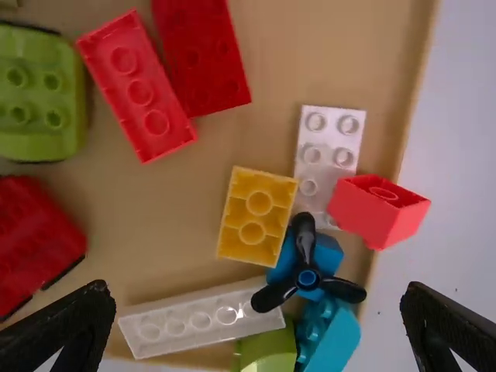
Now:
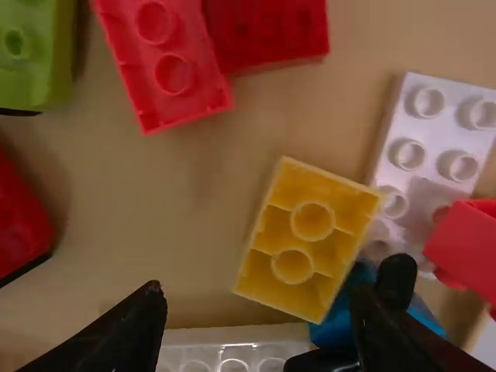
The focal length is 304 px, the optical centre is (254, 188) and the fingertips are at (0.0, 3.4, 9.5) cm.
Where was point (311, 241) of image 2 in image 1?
[260, 215]
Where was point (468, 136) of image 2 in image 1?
[345, 139]
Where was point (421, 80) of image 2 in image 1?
[311, 109]
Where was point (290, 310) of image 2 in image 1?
[256, 261]
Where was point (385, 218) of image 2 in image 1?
[305, 196]
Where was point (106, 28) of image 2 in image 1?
[109, 100]
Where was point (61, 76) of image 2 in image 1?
[81, 134]
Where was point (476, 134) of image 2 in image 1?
[349, 137]
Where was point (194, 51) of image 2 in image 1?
[168, 108]
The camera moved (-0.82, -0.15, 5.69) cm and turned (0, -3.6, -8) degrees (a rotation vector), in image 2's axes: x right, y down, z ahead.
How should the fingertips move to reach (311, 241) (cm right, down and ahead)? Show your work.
Match in image 1: (260, 215)
Lens distortion: small
Corrected for the turn = (260, 215) rotated by (0, 3.6, 8) degrees = (275, 217)
Shift in x = 275 - 311 = -36 px
Pixels from centre = 275 - 254 = 21 px
Depth = (focal length · move right - pixels from centre · move ahead) / shift = (304 · (-0.82) - 21 · 5.69) / (-36) = (-249.28 - 119.49) / (-36) = -368.77 / (-36) = 10.2 cm
Right of the camera = (x - centre x) · depth / focal length = (311 - 254) · 10.2 / 304 = 1.9 cm
Down from the camera = (y - centre y) · depth / focal length = (241 - 188) · 10.2 / 304 = 1.8 cm
Offset = (right, down, depth) - fingertips = (1.9, 1.8, 10.2) - (0.0, 3.4, 9.5) = (1.9, -1.6, 0.7) cm
Would closing now pinch that exact spot? maybe
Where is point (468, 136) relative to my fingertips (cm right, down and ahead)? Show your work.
Match in image 1: (345, 139)
Lens distortion: small
Corrected for the turn = (345, 139) rotated by (0, 3.6, 8) degrees = (372, 153)
Shift in x = 372 - 468 = -96 px
Pixels from centre = 372 - 254 = 118 px
Depth = (focal length · move right - pixels from centre · move ahead) / shift = (304 · (-0.82) - 118 · 5.69) / (-96) = (-249.28 - 671.42) / (-96) = -920.7 / (-96) = 9.6 cm
Right of the camera = (x - centre x) · depth / focal length = (468 - 254) · 9.6 / 304 = 6.8 cm
Down from the camera = (y - centre y) · depth / focal length = (136 - 188) · 9.6 / 304 = -1.6 cm
Offset = (right, down, depth) - fingertips = (6.8, -1.6, 9.6) - (0.0, 3.4, 9.5) = (6.8, -5.0, 0.1) cm
Would closing now pinch that exact spot? no
